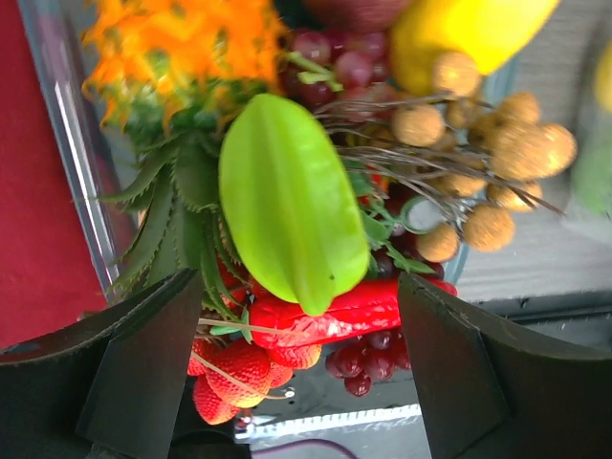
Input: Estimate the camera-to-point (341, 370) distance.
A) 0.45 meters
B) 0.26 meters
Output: B
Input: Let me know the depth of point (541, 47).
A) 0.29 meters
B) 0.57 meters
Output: A
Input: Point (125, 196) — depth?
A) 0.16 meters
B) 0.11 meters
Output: A
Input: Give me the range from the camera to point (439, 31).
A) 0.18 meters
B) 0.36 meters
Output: A
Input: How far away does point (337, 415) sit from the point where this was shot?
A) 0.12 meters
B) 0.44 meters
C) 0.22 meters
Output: B
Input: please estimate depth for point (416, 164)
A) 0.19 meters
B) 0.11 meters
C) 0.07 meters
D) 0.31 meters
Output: A
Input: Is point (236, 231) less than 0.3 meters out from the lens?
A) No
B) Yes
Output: B
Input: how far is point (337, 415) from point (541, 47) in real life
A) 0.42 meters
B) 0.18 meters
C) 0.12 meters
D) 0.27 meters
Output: A
